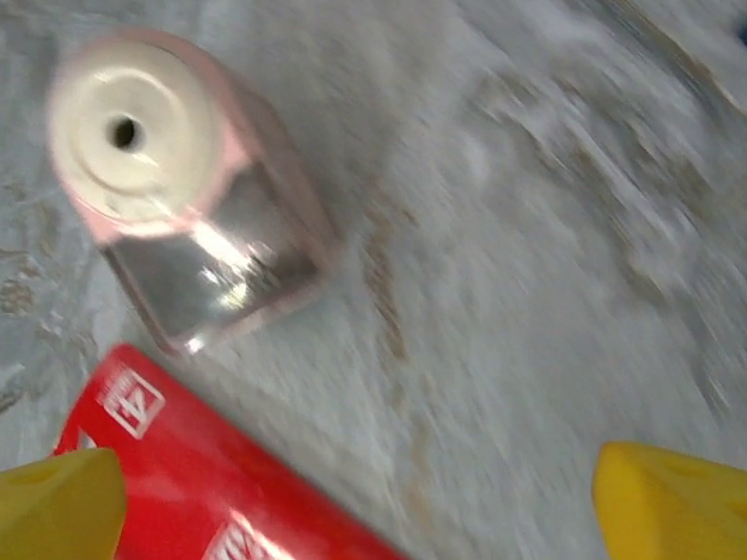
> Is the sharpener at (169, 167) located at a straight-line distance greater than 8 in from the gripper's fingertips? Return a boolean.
false
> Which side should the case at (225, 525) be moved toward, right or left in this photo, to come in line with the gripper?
right
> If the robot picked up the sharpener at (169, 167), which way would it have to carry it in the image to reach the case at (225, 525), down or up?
down
